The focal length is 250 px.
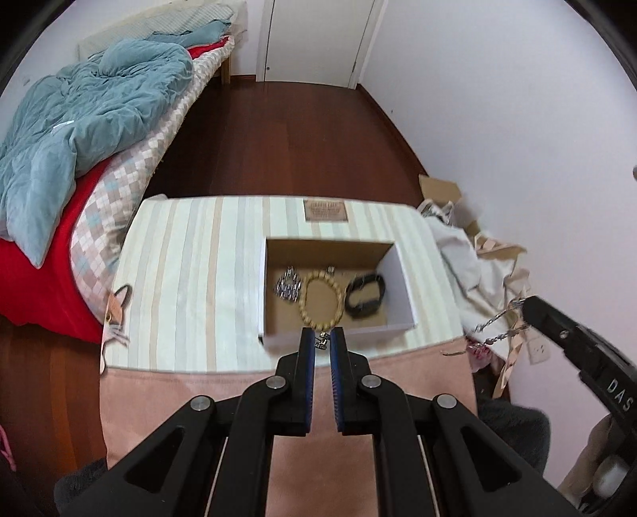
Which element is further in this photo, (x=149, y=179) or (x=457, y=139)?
(x=457, y=139)

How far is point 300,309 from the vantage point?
1.063 ft

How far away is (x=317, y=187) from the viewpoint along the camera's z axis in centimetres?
107.8

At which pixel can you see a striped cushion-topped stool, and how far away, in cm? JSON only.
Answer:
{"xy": [190, 278], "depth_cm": 31.7}

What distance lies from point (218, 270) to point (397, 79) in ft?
5.757

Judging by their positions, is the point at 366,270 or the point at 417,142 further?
the point at 417,142

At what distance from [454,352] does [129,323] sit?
1.636 ft

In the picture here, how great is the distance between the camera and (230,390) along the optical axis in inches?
10.25

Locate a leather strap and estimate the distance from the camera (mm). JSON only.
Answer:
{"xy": [117, 306], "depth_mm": 269}

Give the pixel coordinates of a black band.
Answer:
(364, 296)

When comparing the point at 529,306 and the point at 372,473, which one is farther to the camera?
the point at 372,473

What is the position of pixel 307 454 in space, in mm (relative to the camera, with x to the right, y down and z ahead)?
(-16, 227, 238)

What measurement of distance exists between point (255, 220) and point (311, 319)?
18.4 cm

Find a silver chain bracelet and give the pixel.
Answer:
(287, 283)

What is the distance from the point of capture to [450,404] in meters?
0.062

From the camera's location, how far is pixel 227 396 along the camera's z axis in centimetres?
25.6

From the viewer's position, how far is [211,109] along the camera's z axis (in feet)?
4.279

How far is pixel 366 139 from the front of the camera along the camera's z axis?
1.390 metres

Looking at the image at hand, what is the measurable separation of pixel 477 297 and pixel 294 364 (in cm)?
80.5

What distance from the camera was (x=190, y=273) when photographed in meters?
0.321

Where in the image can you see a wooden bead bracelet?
(322, 298)

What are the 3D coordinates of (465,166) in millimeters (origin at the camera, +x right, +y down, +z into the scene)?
(664, -476, 903)

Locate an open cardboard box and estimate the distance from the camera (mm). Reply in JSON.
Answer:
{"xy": [392, 263], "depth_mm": 327}
